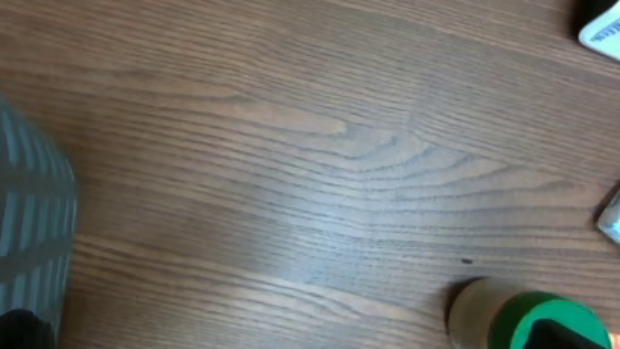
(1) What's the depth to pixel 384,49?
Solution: 38.3 centimetres
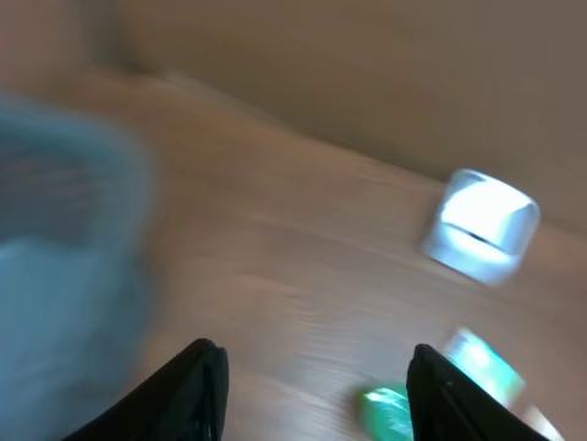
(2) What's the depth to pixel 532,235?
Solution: 61.9 centimetres
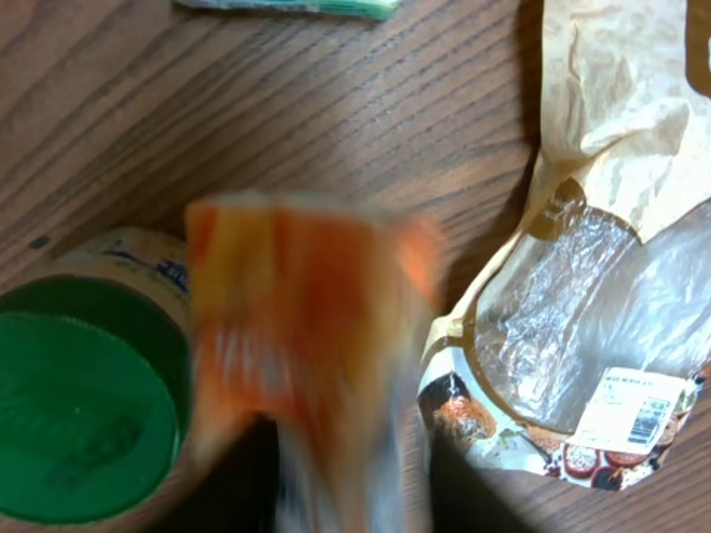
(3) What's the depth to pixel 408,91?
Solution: 18.5 centimetres
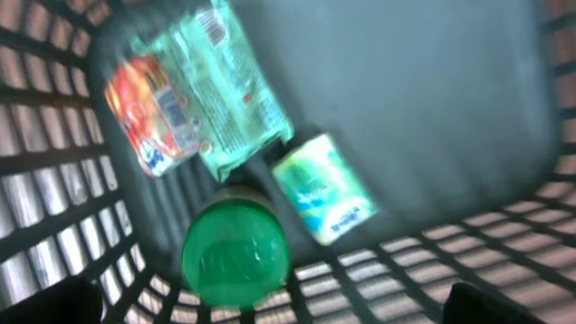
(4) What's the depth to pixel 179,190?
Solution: 28.9 centimetres
